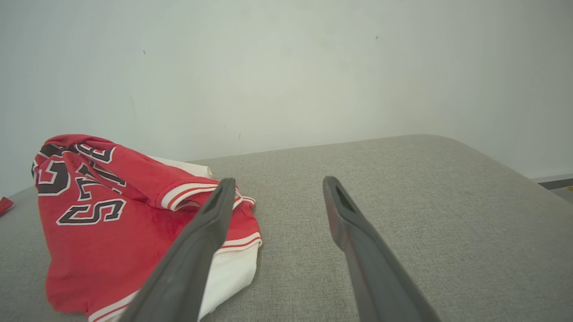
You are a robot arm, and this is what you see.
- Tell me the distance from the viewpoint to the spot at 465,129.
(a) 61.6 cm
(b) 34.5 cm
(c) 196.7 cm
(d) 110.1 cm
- a
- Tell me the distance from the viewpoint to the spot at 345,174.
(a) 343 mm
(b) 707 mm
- a
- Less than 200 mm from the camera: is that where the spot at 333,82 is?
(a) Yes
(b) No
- b
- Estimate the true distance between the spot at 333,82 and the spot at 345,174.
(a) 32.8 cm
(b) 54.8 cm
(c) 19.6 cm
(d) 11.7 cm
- a
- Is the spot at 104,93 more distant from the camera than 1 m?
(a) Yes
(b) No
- b
